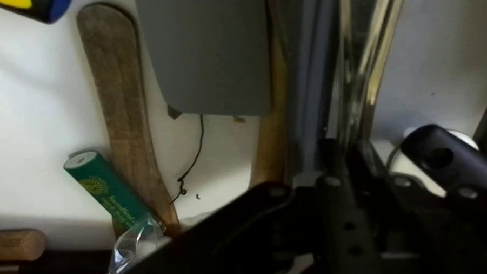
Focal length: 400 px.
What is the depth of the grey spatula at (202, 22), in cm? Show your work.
Physical size ≈ 5.7 cm
Opposite edges: (139, 26), (268, 18)
Size in the image = √((268 − 139)² + (26 − 18)²) = 129 px
Depth = focal length × physical size ÷ size in the image = 400 × 5.7 ÷ 129 = 17.7 cm
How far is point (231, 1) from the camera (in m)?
0.163
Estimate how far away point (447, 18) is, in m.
0.172
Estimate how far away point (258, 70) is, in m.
0.184
